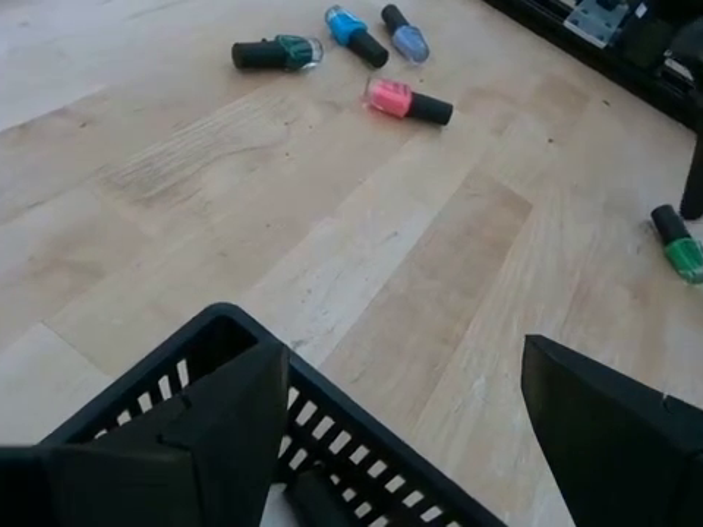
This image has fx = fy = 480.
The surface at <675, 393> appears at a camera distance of 25.7 cm.
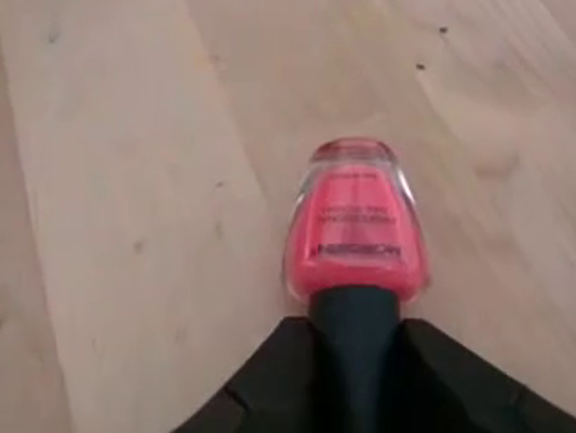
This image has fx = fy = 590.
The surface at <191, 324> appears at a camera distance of 9.1 cm.
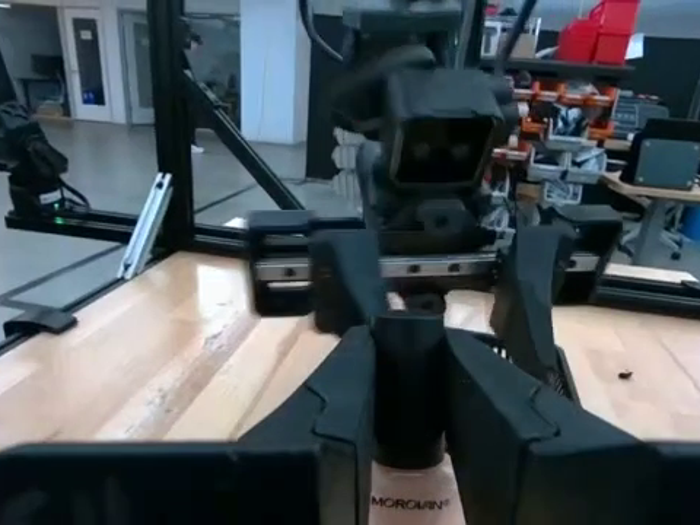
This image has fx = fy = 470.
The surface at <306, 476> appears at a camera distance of 3.5 cm.
